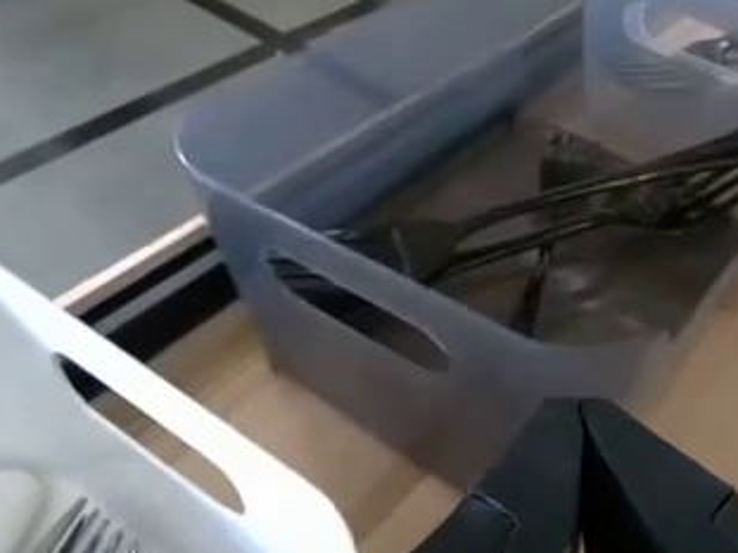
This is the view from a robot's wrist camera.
point (x=653, y=79) depth - 32.3 cm.
point (x=549, y=447) depth - 8.4 cm.
larger camera distance point (x=442, y=217) or point (x=542, y=511) - Point (x=442, y=217).
depth of point (x=708, y=478) - 7.2 cm.
straight-line distance point (x=442, y=217) to point (x=542, y=511) - 23.9 cm.
camera range to point (x=608, y=466) - 7.8 cm.
point (x=357, y=200) distance to camera - 29.6 cm.
point (x=653, y=79) distance from point (x=608, y=466) - 28.4 cm.
